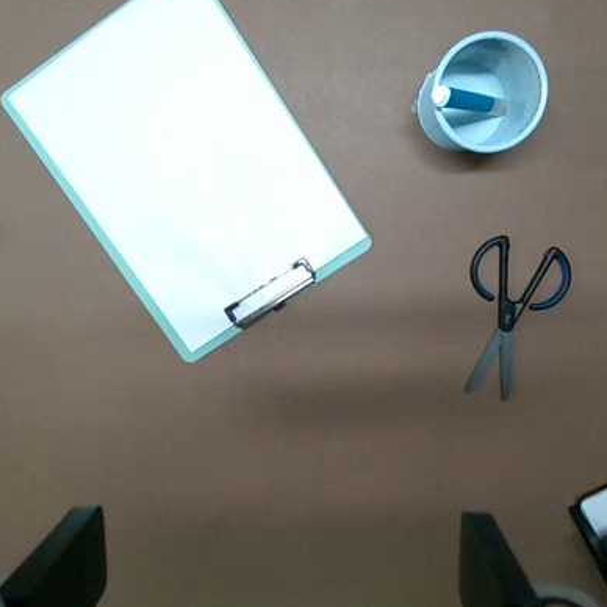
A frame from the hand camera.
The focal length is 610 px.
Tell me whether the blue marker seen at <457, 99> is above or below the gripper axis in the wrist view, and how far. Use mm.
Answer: up by 185
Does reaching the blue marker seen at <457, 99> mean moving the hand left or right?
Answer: right
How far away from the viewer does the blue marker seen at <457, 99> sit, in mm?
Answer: 475
